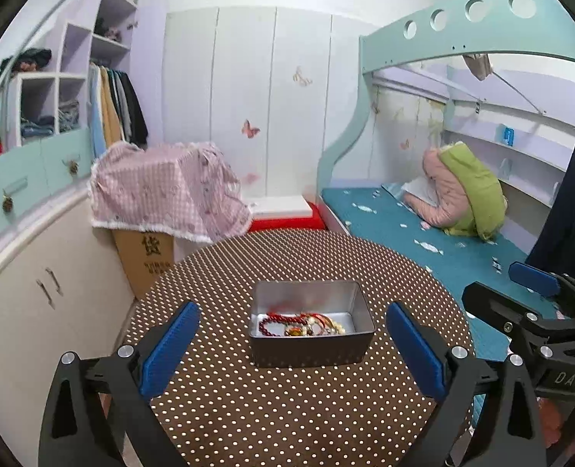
Guess how far the spot at (x=209, y=196) is from the lens.
(A) 3 feet (B) 6 feet (C) 4 feet
=> C
How far would I have to move to get from the spot at (x=119, y=224) to the spot at (x=282, y=431) in a straight line?
(A) 4 feet (B) 5 feet
=> A
How far is it from the spot at (x=438, y=300) over to the spot at (x=209, y=196)?
(A) 10 feet (B) 6 feet (C) 3 feet (D) 4 feet
=> D
